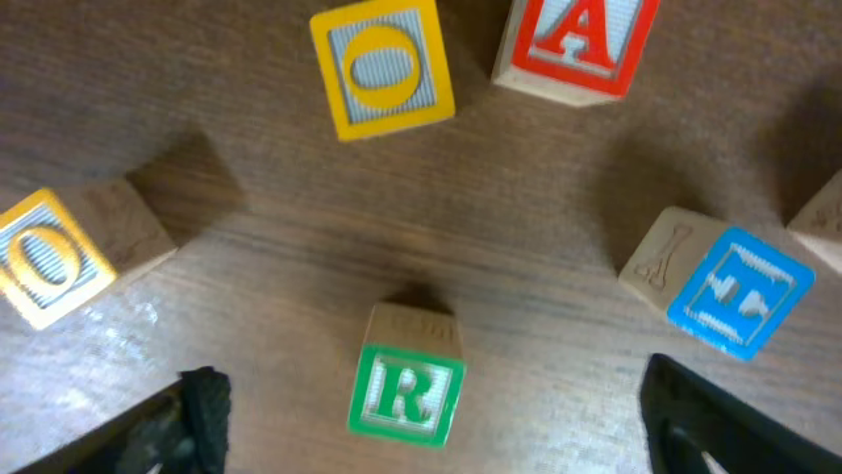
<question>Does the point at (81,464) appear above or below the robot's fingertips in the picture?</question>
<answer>below</answer>
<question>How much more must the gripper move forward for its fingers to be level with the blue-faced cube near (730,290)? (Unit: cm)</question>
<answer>2.6 cm</answer>
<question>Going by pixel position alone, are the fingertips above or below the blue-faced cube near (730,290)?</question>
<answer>below</answer>
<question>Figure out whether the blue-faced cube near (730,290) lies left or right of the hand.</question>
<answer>right</answer>
